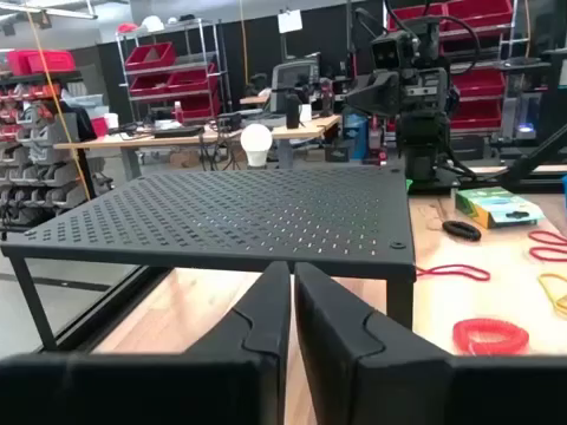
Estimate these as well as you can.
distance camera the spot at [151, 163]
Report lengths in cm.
approximately 383.9 cm
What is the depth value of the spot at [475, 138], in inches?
approximately 142.9 in
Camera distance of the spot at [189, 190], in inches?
approximately 15.6 in
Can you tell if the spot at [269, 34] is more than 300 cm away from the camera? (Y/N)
Y
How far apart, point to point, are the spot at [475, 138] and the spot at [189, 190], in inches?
approximately 149.0 in
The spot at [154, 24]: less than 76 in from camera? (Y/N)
N
